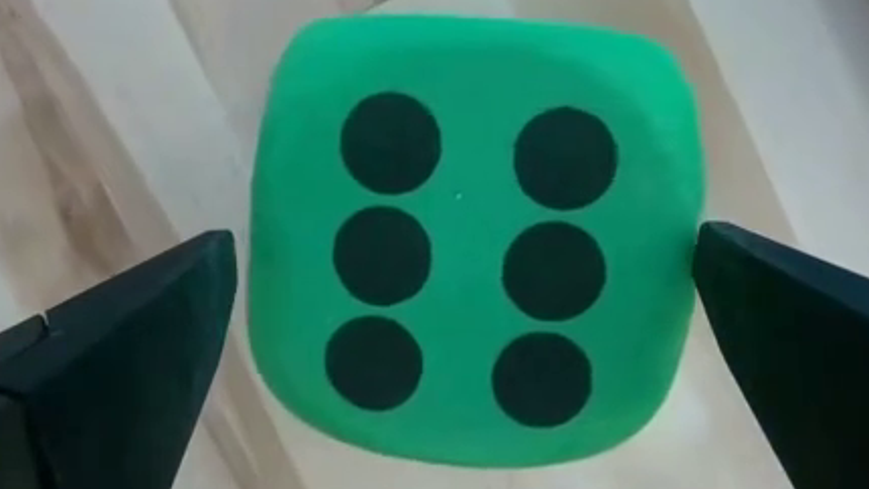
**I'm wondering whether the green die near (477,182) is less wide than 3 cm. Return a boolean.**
false

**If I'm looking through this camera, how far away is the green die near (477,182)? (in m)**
0.105

